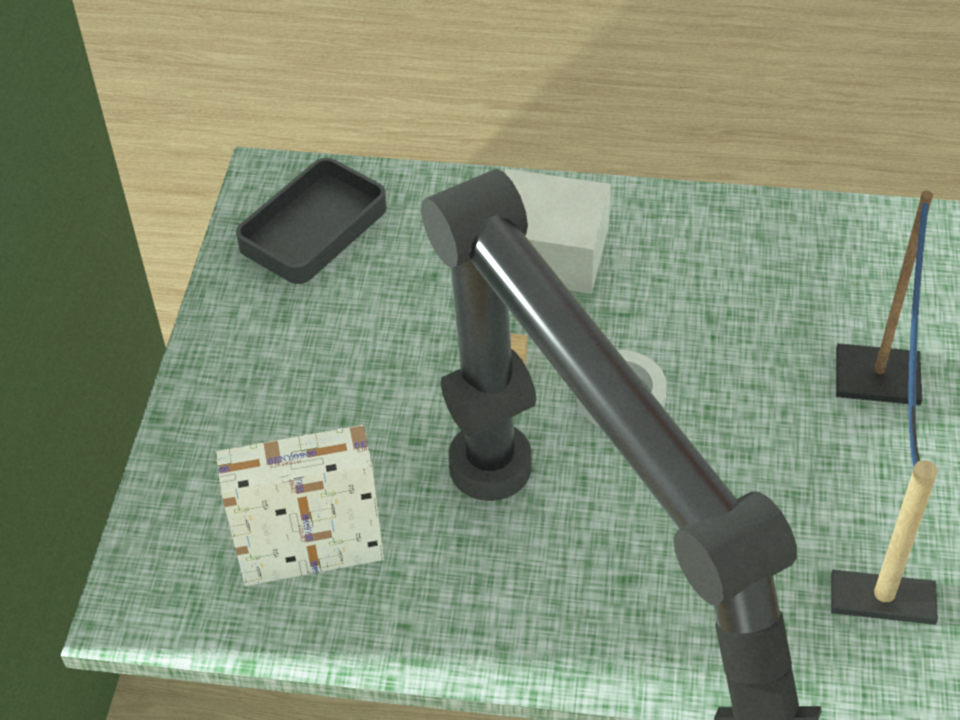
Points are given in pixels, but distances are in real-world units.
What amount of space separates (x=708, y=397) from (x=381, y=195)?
0.530m

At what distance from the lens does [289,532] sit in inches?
66.86

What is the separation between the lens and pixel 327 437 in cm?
166.1

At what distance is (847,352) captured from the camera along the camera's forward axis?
1941 mm

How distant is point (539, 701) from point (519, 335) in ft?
1.582

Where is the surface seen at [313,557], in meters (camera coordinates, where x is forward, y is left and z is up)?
(1.744, 0.185, -0.220)

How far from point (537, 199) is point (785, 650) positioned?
80.7cm

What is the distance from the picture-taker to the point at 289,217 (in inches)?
83.94

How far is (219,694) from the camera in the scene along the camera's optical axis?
2.508m

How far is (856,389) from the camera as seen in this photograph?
6.245 ft

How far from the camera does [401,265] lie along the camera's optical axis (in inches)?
81.65

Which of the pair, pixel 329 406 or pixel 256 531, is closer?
pixel 256 531

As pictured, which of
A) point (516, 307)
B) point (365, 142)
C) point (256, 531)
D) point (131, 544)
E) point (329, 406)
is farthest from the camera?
point (365, 142)

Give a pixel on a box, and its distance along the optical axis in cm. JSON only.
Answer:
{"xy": [301, 504], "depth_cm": 166.4}

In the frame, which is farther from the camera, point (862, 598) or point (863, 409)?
point (863, 409)

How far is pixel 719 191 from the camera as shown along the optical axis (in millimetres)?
2151

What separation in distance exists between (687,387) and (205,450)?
593 millimetres

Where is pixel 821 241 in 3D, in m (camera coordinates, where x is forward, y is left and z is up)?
(2.086, -0.455, 0.158)
